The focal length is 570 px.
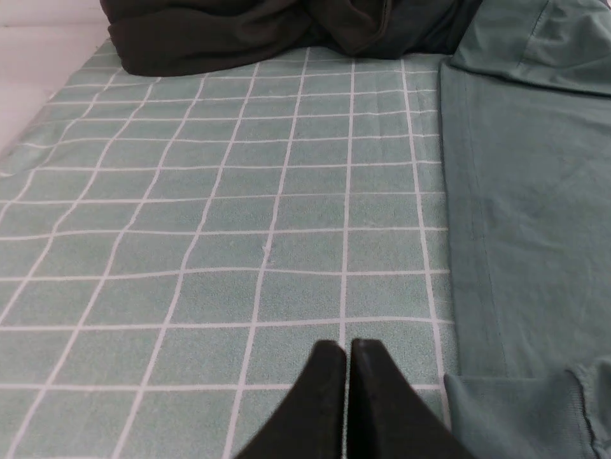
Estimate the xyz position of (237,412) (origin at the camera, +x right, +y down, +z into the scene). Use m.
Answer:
(-0.032, 0.086, 0.273)

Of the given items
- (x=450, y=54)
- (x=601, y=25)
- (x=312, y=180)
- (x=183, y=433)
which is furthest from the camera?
(x=450, y=54)

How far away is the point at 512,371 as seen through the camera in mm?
274

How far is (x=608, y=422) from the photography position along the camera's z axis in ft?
0.812

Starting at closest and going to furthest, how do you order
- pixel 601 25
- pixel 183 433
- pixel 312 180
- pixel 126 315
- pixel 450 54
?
pixel 183 433 → pixel 126 315 → pixel 312 180 → pixel 601 25 → pixel 450 54

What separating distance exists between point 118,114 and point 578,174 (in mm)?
390

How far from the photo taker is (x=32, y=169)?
0.466 metres

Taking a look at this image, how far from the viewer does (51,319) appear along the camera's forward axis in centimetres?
33.3

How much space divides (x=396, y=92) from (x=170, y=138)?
20.2cm

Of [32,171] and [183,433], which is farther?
[32,171]

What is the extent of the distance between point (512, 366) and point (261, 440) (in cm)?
22.9

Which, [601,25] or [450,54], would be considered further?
[450,54]

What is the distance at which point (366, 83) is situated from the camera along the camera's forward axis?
538 mm

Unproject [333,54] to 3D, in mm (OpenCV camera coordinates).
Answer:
(30, -182, 599)

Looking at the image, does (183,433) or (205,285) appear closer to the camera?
(183,433)

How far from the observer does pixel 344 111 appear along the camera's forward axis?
1.637 feet

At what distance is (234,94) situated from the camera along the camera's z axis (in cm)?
54.5

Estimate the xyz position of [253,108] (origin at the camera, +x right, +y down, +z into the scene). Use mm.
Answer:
(-46, -108, 518)

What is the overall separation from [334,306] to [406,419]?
9.34 inches

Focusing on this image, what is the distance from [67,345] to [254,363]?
0.341 feet

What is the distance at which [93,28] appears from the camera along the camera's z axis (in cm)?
74.9

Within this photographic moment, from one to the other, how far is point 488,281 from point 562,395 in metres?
0.080

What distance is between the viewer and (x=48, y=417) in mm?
281
